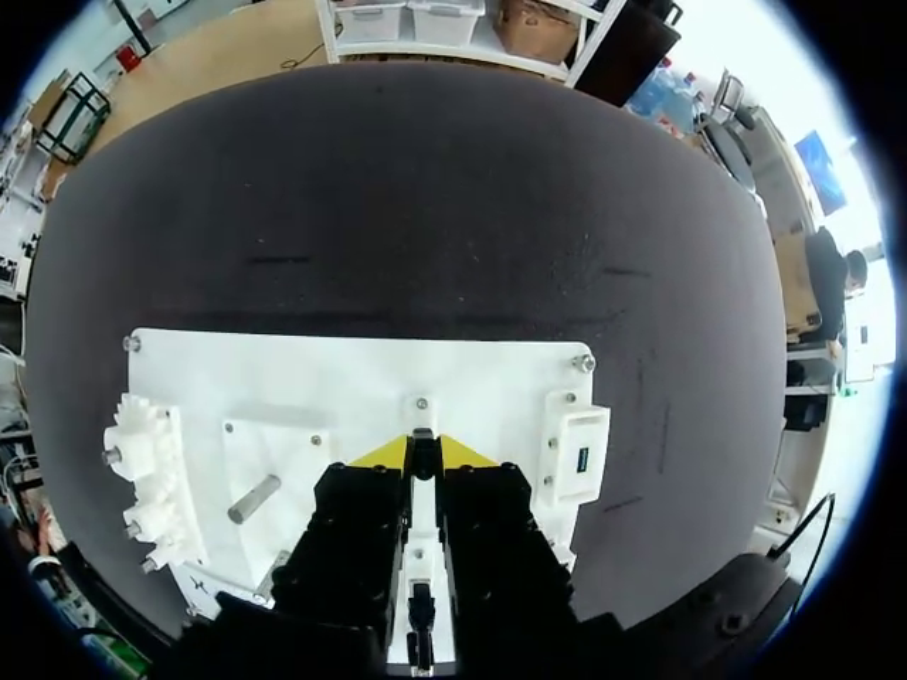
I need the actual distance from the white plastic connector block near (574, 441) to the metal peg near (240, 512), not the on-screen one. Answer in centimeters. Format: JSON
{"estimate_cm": 14.8}
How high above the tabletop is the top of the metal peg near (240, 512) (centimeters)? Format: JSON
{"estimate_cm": 5.6}
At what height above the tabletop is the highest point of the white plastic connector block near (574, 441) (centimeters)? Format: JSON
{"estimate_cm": 3.0}
